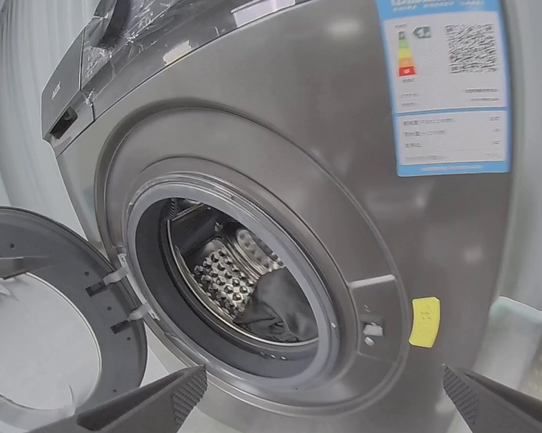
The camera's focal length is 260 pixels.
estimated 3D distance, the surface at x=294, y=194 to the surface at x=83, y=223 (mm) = 399
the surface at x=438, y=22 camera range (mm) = 91
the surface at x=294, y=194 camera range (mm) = 178
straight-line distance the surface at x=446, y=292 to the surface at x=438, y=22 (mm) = 162
